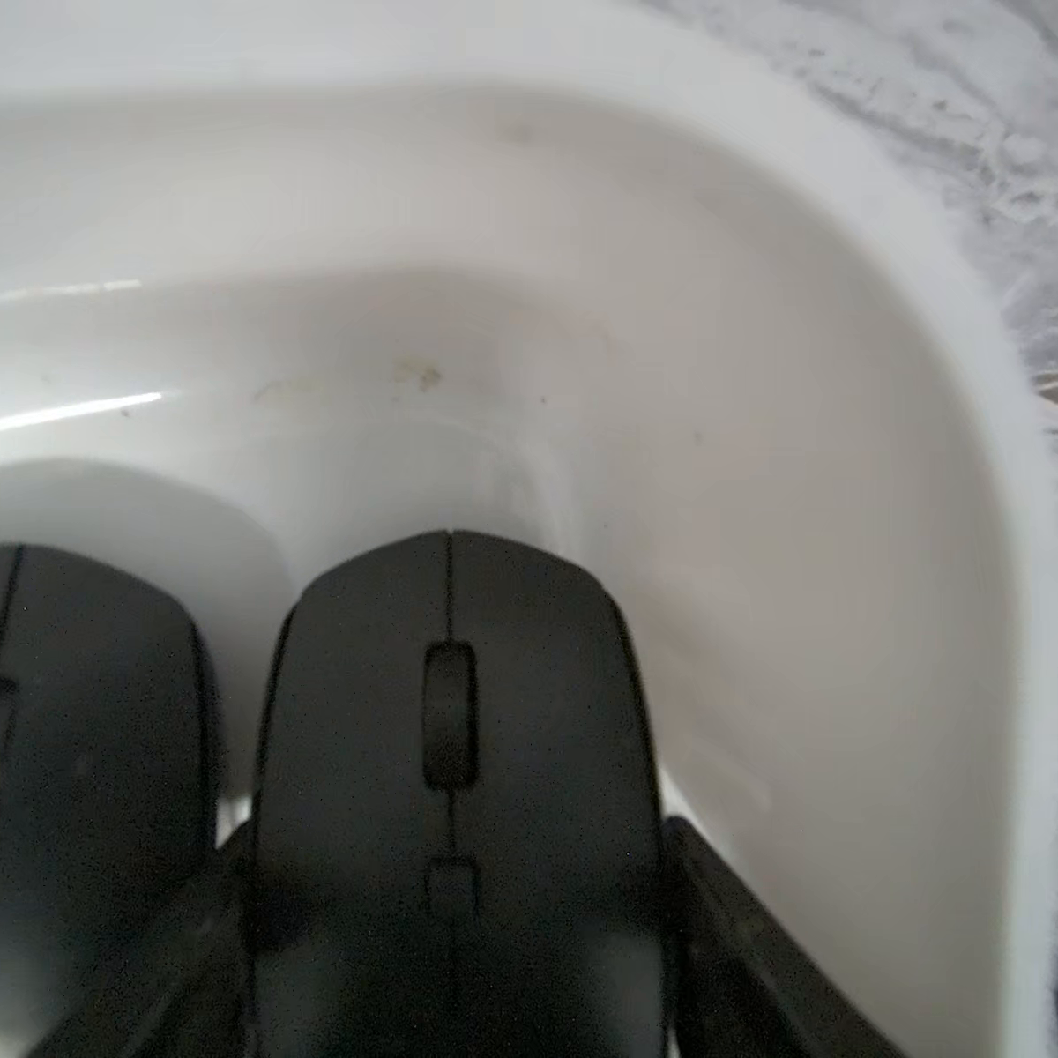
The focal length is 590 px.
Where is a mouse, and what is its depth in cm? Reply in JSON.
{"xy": [385, 853], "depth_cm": 8.0}
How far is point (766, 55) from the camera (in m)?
0.108
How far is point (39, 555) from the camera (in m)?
0.089
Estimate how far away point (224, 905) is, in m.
0.080
